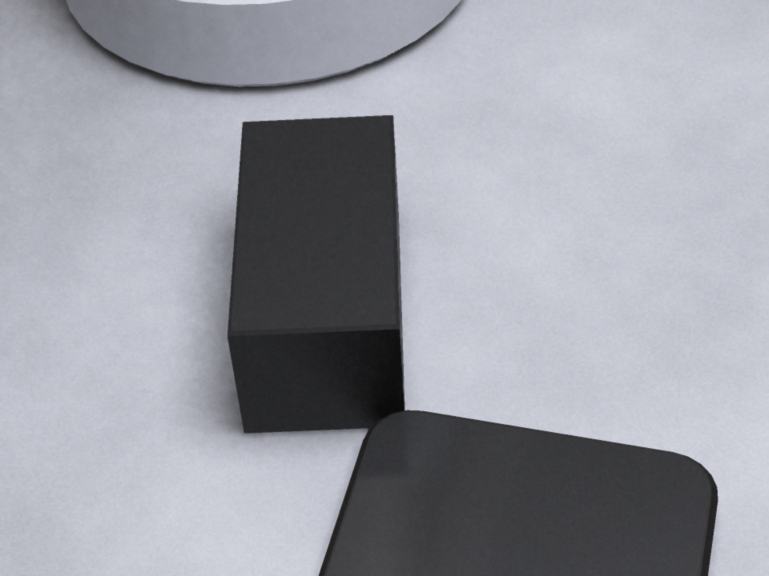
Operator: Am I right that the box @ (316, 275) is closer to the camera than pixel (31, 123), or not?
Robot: Yes.
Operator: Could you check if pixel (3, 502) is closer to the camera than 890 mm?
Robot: Yes.
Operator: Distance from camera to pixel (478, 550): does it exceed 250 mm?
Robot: Yes.
